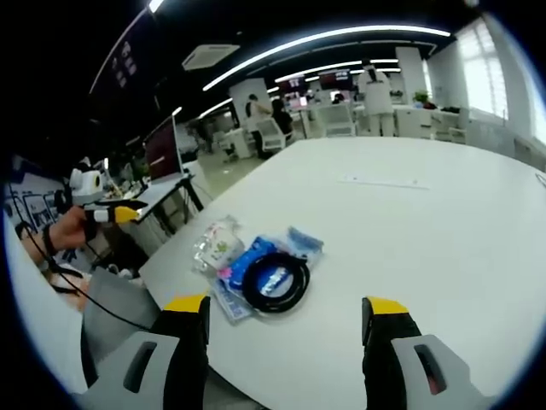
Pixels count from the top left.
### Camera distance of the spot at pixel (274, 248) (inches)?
It's about 13.2 inches away.

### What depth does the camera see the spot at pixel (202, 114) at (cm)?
I'd say 418.0 centimeters.

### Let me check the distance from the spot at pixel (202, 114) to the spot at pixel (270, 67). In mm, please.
About 2247 millimeters.

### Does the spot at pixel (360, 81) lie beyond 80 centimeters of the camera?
Yes.

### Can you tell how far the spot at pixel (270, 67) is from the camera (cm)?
About 359.7 centimeters.

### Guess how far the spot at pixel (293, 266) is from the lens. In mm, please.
Somewhere near 303 millimeters.

